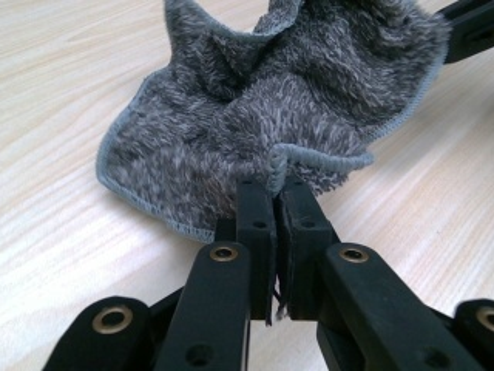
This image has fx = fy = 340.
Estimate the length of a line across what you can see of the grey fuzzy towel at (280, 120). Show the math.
True size ≈ 15.5 cm
Endpoints: (116, 120), (402, 120)
Size in the image = 402 - 116 = 286 px
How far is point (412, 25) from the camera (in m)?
0.174
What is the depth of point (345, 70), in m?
0.170
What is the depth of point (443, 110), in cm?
24.5
